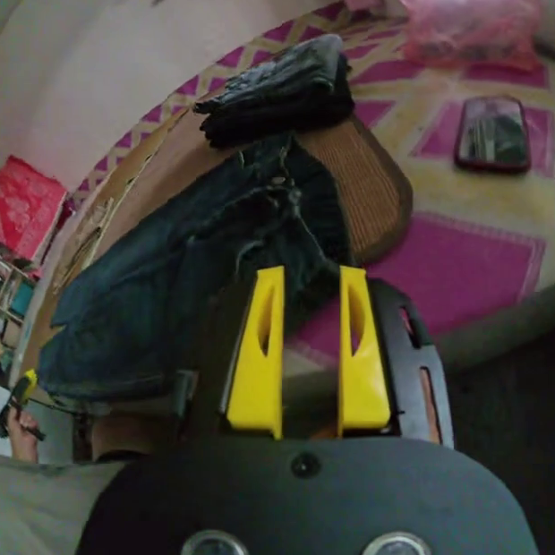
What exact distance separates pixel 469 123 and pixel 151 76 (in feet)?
9.870

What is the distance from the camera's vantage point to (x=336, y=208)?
0.361m

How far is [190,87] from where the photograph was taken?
2.145 m

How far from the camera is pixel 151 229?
29.01 inches

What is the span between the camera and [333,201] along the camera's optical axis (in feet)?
1.215

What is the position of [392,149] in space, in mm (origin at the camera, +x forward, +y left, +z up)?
(415, -217, 245)

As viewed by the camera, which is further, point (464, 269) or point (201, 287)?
point (201, 287)

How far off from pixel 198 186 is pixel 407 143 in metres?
0.568

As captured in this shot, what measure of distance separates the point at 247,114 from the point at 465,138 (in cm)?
57.8

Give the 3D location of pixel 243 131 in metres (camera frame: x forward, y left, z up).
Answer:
(0.715, 0.114, 0.455)

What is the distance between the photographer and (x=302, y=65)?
542 mm

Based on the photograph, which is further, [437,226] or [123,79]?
[123,79]

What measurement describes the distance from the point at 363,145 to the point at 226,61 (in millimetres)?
2508

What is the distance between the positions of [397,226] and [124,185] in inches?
71.48

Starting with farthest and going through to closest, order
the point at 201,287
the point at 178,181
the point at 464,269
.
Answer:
the point at 178,181
the point at 201,287
the point at 464,269

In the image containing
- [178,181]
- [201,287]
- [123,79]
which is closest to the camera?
[201,287]

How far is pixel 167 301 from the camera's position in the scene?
0.482 m

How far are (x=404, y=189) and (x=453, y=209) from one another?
8.1cm

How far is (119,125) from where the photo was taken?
237.0cm

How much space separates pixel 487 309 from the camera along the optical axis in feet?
0.706

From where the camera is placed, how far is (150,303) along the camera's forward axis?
20.54 inches

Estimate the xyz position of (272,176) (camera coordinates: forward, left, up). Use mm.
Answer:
(489, 13, 203)

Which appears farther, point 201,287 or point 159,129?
point 159,129
